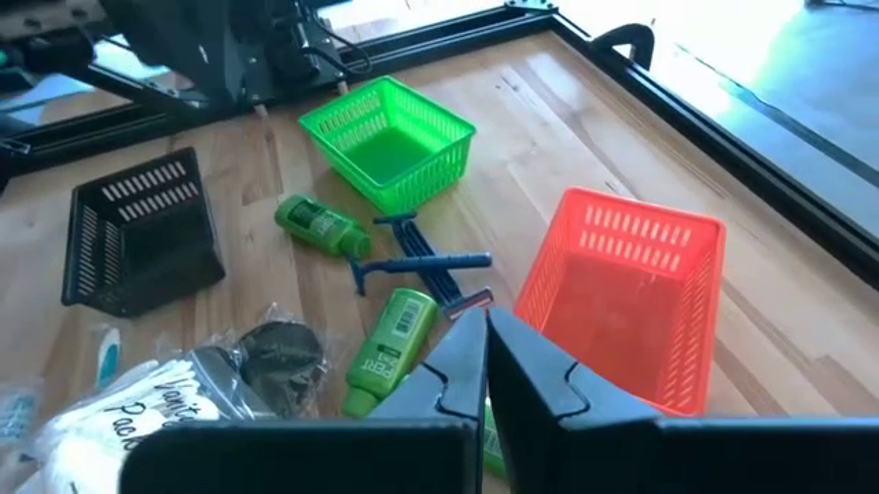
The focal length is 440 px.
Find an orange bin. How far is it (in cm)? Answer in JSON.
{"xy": [625, 297], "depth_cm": 33.7}
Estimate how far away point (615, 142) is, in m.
0.46
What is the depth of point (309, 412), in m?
0.30
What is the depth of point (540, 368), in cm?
7.2
